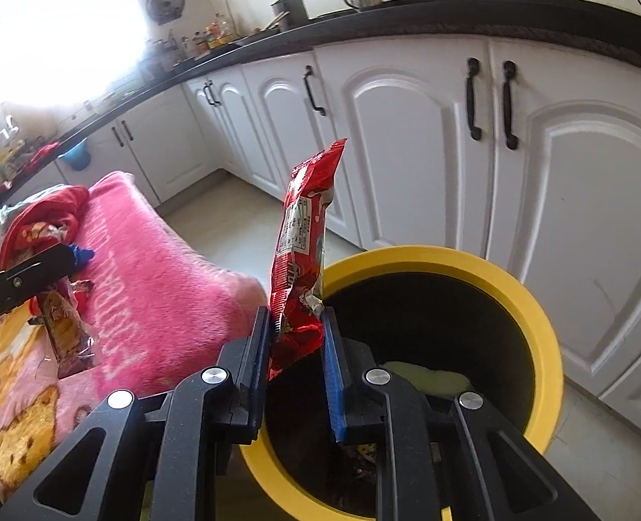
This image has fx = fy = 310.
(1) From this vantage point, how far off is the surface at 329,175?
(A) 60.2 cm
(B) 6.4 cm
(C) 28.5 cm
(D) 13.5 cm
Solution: (D) 13.5 cm
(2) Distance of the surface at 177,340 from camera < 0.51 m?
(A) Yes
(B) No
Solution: (A) Yes
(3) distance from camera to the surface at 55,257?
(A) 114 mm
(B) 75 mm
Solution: (A) 114 mm
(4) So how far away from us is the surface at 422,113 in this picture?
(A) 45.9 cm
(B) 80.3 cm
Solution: (A) 45.9 cm
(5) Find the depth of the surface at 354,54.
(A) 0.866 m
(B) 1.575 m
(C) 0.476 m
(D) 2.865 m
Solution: (C) 0.476 m
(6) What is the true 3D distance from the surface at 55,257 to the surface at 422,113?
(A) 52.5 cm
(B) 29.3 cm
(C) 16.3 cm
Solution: (A) 52.5 cm
